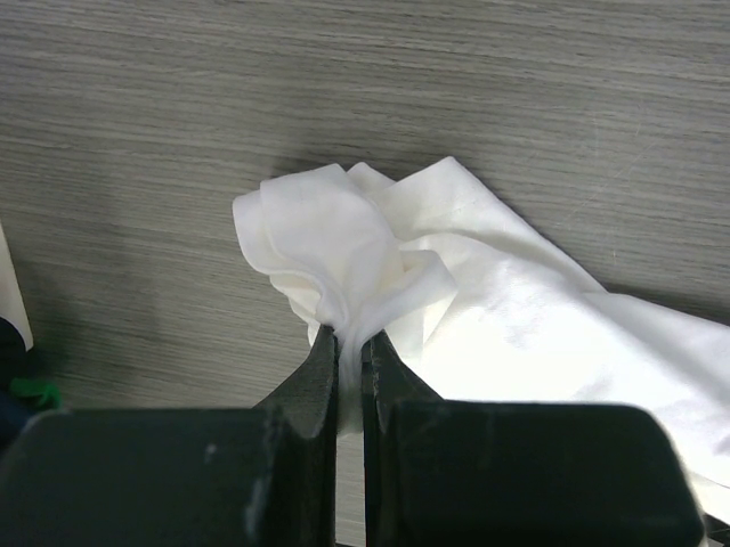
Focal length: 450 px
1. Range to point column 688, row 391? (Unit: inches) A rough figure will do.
I'd say 7 inches.
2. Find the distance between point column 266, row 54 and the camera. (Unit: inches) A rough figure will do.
That's 7 inches.
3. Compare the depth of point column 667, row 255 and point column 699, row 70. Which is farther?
Point column 667, row 255, by depth.
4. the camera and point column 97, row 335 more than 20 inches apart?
No
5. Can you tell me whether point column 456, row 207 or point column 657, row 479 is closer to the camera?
Point column 657, row 479 is nearer the lens.
